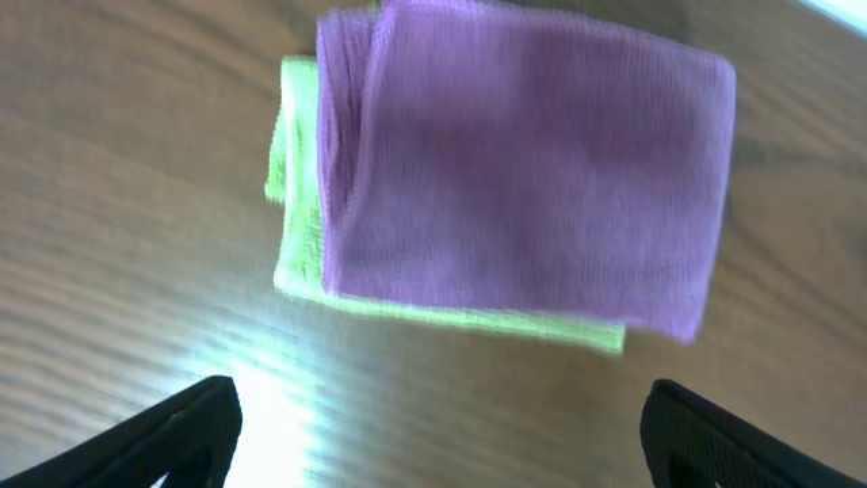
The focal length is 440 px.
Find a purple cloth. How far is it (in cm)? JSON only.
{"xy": [529, 126], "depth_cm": 15.4}
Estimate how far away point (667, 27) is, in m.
0.23
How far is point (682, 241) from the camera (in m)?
0.17
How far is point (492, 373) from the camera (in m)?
0.23
